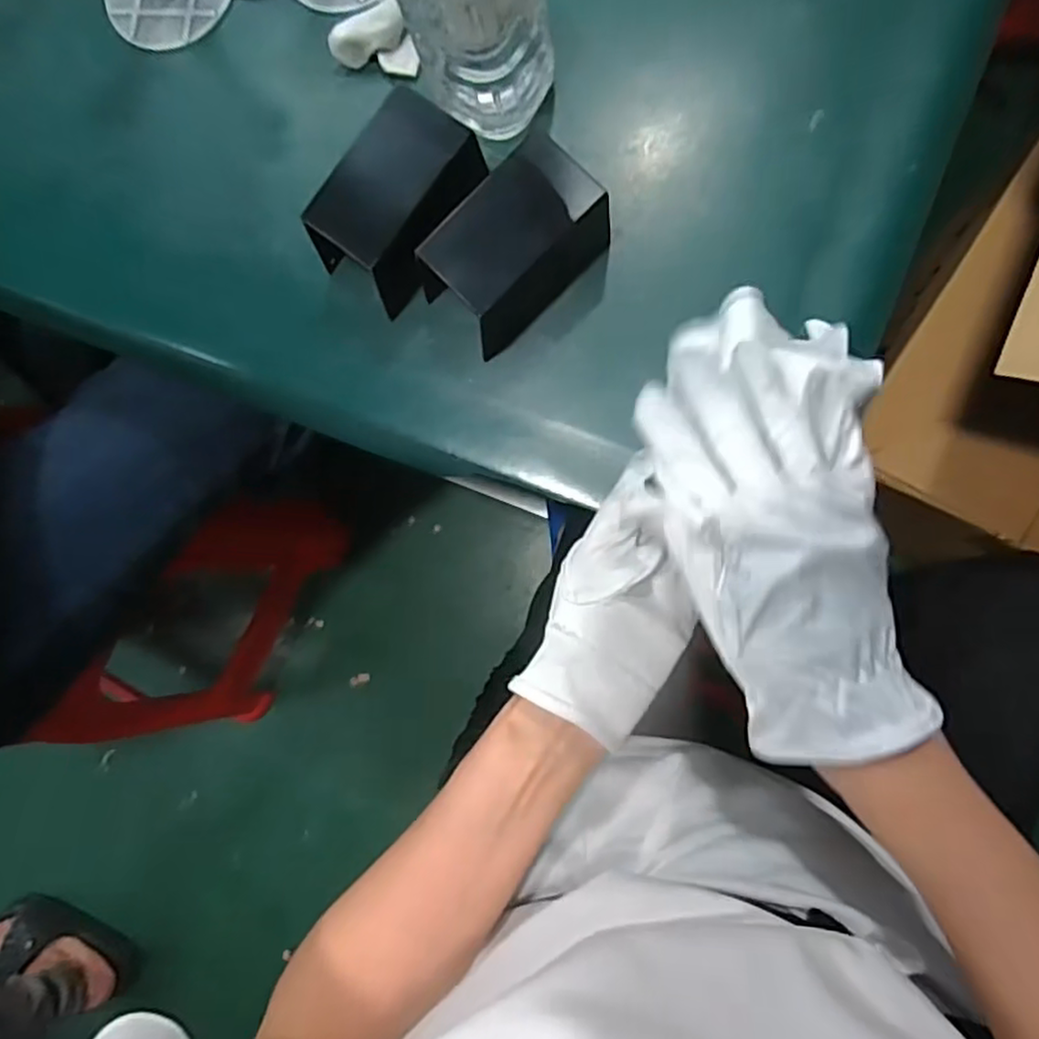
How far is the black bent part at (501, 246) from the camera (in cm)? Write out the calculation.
Opposite edges: (428, 301), (572, 159)
Actual size ≈ 11.8 cm
Apparent size = sqrt((572 - 428)^2 + (301 - 159)^2) = 202 px
Focal length ≈ 690 px
Distance = focal length * actual size / apparent size = 690 * 11.8 / 202 = 40.3 cm
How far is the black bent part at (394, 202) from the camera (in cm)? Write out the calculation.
Opposite edges: (444, 112), (328, 273)
Actual size ≈ 11.6 cm
Apparent size = sqrt((444 - 328)^2 + (273 - 112)^2) = 198 px
Distance = focal length * actual size / apparent size = 690 * 11.6 / 198 = 40.4 cm
